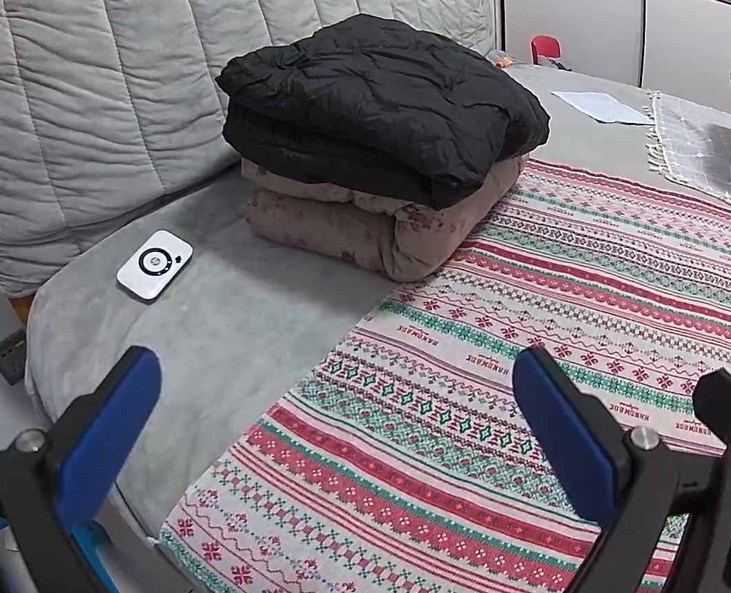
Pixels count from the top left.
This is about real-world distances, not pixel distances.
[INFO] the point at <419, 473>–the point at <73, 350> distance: 36.5 cm
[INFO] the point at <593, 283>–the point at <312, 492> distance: 37.5 cm
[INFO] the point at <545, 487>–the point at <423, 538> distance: 9.8 cm
